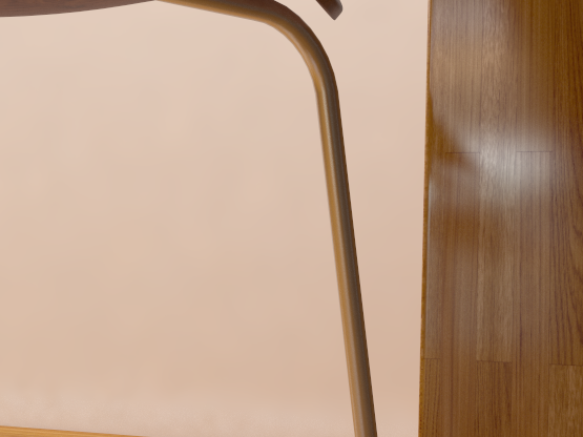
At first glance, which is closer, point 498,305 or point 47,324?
point 498,305

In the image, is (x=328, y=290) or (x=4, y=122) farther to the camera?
(x=4, y=122)

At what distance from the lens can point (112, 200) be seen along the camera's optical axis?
54.1 inches

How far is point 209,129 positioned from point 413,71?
0.30 metres

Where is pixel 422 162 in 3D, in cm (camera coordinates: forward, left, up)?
(124, -17, 7)

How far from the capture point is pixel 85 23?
1.41 metres

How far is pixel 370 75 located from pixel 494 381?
2.35ft

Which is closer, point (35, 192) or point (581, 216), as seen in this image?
point (581, 216)

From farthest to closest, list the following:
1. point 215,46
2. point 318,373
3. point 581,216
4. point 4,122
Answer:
point 4,122 > point 215,46 > point 318,373 > point 581,216

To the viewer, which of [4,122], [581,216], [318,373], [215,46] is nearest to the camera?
[581,216]

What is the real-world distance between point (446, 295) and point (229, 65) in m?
0.77

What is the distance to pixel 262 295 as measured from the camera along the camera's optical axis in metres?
1.29

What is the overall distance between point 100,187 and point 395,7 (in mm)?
498

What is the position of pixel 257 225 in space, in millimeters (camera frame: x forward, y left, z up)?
(1303, 47, -10)

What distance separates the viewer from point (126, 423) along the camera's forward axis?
1340 mm

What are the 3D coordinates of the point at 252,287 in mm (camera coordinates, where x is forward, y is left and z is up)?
(1298, 54, -96)

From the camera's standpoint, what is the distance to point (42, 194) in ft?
4.63

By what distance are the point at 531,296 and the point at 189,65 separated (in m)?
0.84

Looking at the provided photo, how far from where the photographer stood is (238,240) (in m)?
1.31

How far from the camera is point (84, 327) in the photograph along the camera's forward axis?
137 centimetres

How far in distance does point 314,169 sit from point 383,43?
194 millimetres

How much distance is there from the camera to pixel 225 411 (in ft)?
4.25

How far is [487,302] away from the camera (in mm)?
628
